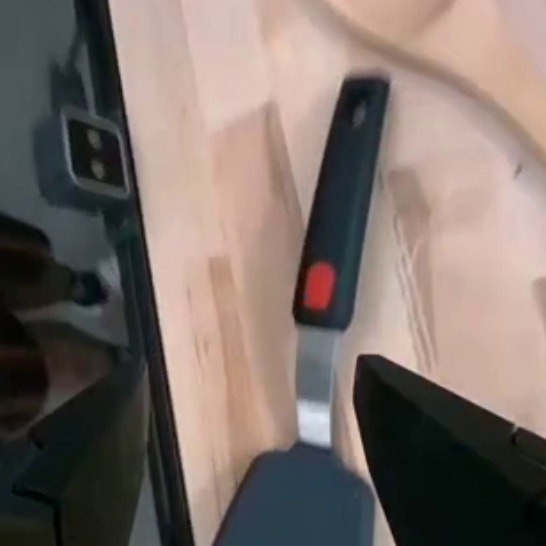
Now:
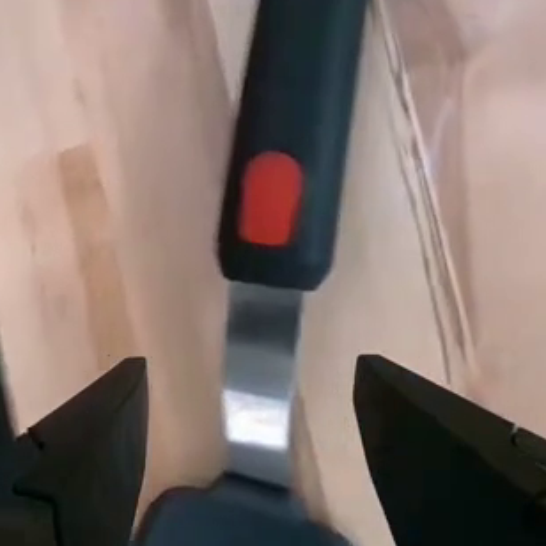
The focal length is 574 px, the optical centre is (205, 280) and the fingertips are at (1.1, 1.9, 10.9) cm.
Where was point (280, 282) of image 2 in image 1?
[323, 325]
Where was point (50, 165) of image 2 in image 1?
[203, 265]
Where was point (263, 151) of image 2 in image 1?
[317, 260]
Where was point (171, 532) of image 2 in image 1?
[263, 479]
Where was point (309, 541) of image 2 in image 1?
[343, 481]
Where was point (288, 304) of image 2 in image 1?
[332, 341]
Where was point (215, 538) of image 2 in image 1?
[289, 480]
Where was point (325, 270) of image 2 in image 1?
[349, 321]
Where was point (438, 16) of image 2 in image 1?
[415, 192]
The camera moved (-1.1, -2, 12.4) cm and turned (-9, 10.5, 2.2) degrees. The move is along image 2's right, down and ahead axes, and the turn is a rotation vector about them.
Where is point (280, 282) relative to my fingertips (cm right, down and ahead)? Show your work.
Same point in image 1: (323, 325)
Lens distortion: small
Without the rotation = (323, 325) rotated by (9, -10.5, -2.2) degrees = (216, 232)
Parallax in x = 216 - 280 = -64 px
Pixels from centre = 216 - 205 = 11 px
Depth = (focal length * move right - pixels from centre * move ahead) / parallax = (574 * (-1.1) - 11 * 12.4) / (-64) = (-631.4 - 136.4) / (-64) = -767.8 / (-64) = 12.0 cm
Right of the camera = (x - centre x) * depth / focal length = (280 - 205) * 12.0 / 574 = 1.6 cm
Down from the camera = (y - centre y) * depth / focal length = (282 - 280) * 12.0 / 574 = 0.0 cm
From the fingertips = (right, down, depth) - fingertips = (1.6, 0.0, 12.0) - (1.1, 1.9, 10.9) = (0.5, -1.9, 1.1) cm
Would closing now pinch that exact spot? no
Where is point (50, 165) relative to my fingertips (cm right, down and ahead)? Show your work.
Same point in image 1: (203, 265)
Lens distortion: small
Without the rotation = (203, 265) rotated by (9, -10.5, -2.2) degrees = (93, 174)
Parallax in x = 93 - 50 = 43 px
Pixels from centre = 93 - 205 = -112 px
Depth = (focal length * move right - pixels from centre * move ahead) / parallax = (574 * (-1.1) - (-112) * 12.4) / 43 = (-631.4 - (-1388.8)) / 43 = 757.4 / 43 = 17.6 cm
Right of the camera = (x - centre x) * depth / focal length = (50 - 205) * 17.6 / 574 = -4.8 cm
Down from the camera = (y - centre y) * depth / focal length = (165 - 280) * 17.6 / 574 = -3.5 cm
From the fingertips = (right, down, depth) - fingertips = (-4.8, -3.5, 17.6) - (1.1, 1.9, 10.9) = (-5.9, -5.4, 6.7) cm
Would closing now pinch that exact spot? no
